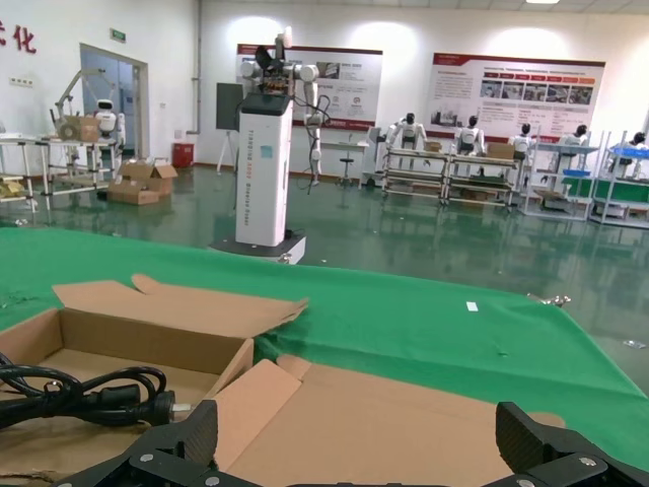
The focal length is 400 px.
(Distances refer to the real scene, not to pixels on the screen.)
line length point (229,154) to point (132,71): 6.1 feet.
closer to camera (point (57,116) vs point (132,71)): Point (57,116).
real distance point (57,116) to point (86,61): 3.1 feet.
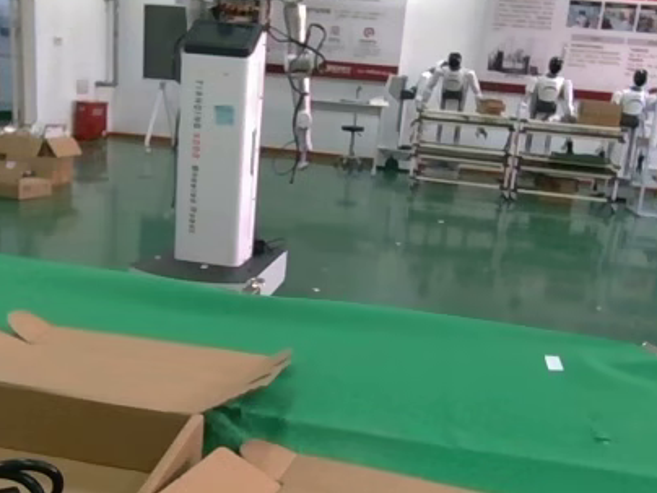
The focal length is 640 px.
line length point (417,47) to point (459,417): 20.3 feet.
closer to camera (point (44,207) vs point (417,47)): Point (44,207).
real distance point (604,423) to point (65,85): 22.5 feet.
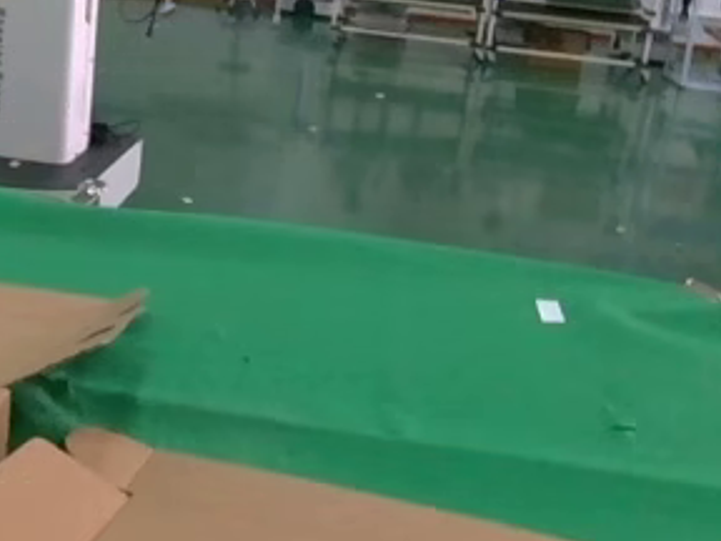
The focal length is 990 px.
line length point (204,469) to point (359,46): 18.3 feet.
closer to camera (point (669,251) vs point (204,469)): Point (204,469).
real distance point (699,88) to point (712,259): 9.3 feet.
